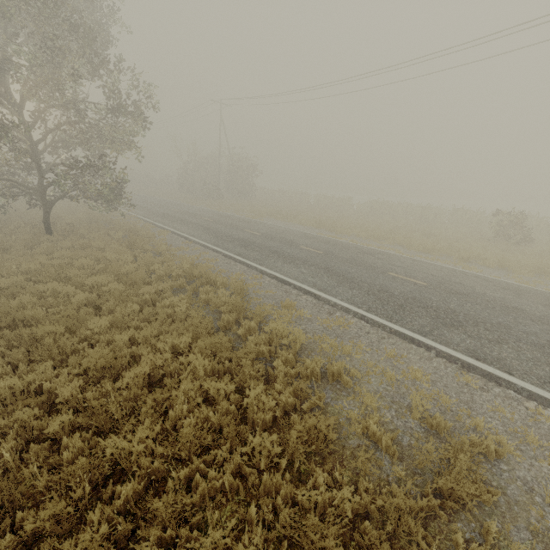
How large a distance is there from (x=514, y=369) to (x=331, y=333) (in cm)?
394

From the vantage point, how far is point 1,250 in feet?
41.4

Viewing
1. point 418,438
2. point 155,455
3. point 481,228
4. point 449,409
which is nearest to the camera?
point 155,455

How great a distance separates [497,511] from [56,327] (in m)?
8.80

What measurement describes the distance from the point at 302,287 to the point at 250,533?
731cm

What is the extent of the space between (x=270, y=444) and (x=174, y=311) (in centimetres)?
537

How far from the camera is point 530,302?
8992 mm

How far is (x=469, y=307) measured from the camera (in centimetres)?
851

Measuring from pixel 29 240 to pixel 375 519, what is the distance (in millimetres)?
17182

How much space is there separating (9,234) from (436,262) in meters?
22.4

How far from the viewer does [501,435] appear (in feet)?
14.6

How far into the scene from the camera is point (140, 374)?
5176 millimetres

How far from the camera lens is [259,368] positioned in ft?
19.0

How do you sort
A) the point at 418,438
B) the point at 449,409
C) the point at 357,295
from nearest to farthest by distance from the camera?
the point at 418,438 < the point at 449,409 < the point at 357,295

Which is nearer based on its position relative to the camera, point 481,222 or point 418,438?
point 418,438

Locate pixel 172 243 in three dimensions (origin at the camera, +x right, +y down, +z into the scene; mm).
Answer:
(-5753, -1757, 15406)

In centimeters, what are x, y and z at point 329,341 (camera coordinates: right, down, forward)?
(137, 167, 690)

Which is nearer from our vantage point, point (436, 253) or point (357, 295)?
point (357, 295)

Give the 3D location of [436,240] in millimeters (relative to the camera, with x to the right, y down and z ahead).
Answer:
(10611, -2292, 18109)

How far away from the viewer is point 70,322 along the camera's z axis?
6770mm

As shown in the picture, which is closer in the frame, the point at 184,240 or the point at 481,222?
the point at 184,240

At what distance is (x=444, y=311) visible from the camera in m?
8.23
